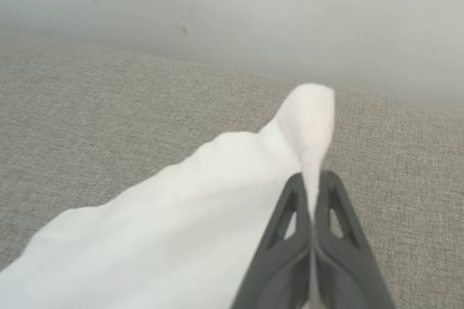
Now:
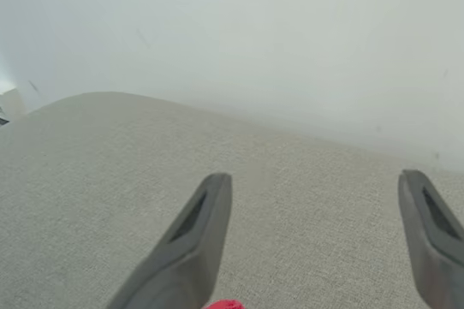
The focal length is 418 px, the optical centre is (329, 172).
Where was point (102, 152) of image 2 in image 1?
out of view
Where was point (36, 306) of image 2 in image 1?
out of view
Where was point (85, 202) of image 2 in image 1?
out of view
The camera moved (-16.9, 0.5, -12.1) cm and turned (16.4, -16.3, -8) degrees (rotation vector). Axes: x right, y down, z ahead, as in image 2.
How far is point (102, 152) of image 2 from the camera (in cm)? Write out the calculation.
Same point in image 1: out of view, so can't triangulate
Estimated depth ≈ 46.3 cm
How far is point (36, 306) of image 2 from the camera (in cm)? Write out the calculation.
Same point in image 1: out of view, so can't triangulate
Estimated depth ≈ 29.6 cm
